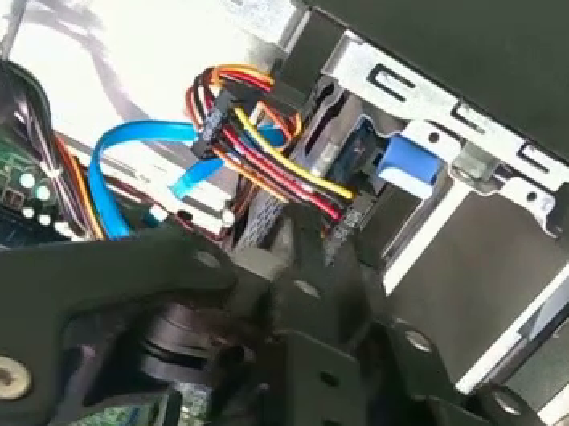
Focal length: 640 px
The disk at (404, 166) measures 0.7 inches across.
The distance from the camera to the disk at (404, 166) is 7.2 inches.
